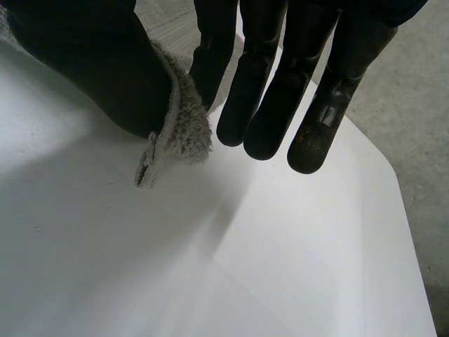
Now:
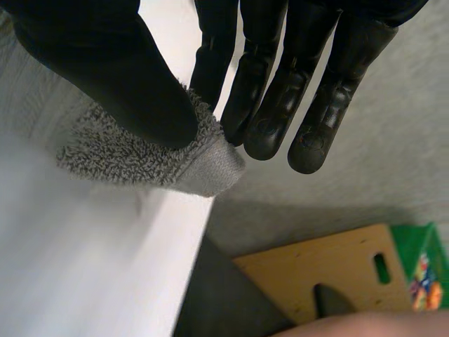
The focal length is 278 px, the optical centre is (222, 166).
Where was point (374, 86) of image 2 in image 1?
out of view
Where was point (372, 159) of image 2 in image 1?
out of view
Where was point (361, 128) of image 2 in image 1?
out of view
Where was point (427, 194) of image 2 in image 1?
out of view
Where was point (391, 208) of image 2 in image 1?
out of view
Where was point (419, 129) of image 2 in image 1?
out of view
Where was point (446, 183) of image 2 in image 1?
out of view
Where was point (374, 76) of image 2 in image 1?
out of view
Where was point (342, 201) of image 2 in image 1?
out of view
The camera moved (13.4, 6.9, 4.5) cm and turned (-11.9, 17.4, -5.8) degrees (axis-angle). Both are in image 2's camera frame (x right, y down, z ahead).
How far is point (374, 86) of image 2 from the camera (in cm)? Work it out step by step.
In image 1: out of view, so can't triangulate
Estimated depth ~ 59.4 cm
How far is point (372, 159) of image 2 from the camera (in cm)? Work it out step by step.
In image 1: out of view, so can't triangulate
Estimated depth ~ 72.0 cm
